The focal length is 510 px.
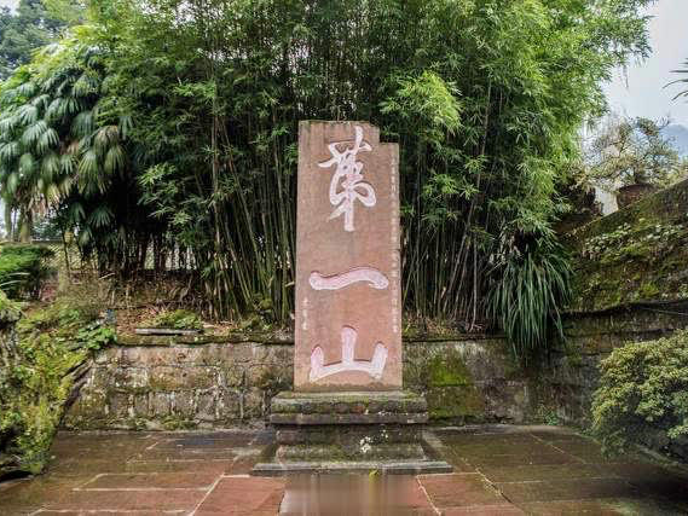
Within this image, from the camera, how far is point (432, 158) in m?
4.21

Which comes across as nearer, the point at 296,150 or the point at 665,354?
the point at 665,354

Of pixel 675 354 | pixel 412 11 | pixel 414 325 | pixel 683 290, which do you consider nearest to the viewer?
pixel 675 354

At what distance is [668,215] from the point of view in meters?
3.18

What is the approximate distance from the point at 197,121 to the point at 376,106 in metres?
1.48

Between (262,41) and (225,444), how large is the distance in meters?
3.07

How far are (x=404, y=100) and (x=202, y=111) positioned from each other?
1.70 metres

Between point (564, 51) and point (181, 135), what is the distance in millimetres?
3097

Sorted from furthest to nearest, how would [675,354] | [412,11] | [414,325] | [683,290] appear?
[414,325] → [412,11] → [683,290] → [675,354]

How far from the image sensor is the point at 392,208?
327cm

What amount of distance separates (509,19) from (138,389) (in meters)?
4.07

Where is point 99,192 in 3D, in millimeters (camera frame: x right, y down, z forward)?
(-2258, -604, 4740)

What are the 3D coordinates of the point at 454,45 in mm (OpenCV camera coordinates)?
(836, -1617, 3864)

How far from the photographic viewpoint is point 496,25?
361 centimetres

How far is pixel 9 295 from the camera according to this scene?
5.17m

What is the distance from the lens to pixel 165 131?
13.9 feet

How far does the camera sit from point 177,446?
362 centimetres

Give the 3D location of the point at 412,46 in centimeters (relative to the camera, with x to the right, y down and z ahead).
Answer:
(53, -162, 390)

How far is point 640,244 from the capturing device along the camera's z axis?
335cm

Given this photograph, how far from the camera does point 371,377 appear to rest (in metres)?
3.10

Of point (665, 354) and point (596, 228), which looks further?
point (596, 228)

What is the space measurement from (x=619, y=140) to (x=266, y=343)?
4.22 m

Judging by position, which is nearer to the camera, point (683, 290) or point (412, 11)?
point (683, 290)
